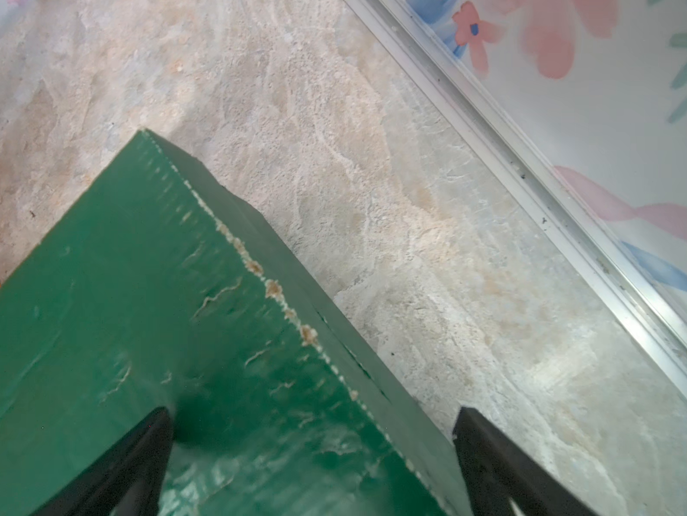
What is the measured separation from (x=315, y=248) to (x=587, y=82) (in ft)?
0.59

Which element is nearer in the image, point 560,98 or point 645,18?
point 645,18

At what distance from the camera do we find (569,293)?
193mm

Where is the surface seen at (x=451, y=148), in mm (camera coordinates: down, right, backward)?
(-69, 72, -205)

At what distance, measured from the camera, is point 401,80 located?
0.21m

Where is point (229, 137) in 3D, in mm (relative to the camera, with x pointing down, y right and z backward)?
(-87, -90, -221)

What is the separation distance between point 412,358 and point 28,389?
190 mm

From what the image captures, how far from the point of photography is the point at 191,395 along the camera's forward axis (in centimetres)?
9.6

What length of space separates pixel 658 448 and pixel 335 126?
0.884ft

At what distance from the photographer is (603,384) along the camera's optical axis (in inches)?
7.40

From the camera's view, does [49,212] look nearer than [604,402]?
No

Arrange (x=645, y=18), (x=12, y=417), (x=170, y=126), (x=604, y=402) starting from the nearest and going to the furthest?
(x=12, y=417) < (x=645, y=18) < (x=604, y=402) < (x=170, y=126)

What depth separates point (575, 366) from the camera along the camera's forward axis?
19.0 centimetres

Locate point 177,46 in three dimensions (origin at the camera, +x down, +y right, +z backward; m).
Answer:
(-0.164, -0.138, -0.231)

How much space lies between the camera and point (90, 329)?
0.10m

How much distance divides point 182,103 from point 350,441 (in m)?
0.26

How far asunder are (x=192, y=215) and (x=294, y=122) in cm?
14.2

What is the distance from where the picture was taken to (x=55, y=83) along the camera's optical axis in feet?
0.79

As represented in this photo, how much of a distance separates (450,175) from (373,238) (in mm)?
65

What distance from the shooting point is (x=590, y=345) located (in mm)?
190

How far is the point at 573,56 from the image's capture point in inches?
6.70

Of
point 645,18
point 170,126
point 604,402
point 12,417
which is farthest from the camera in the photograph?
point 170,126

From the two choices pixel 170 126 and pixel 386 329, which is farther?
pixel 170 126
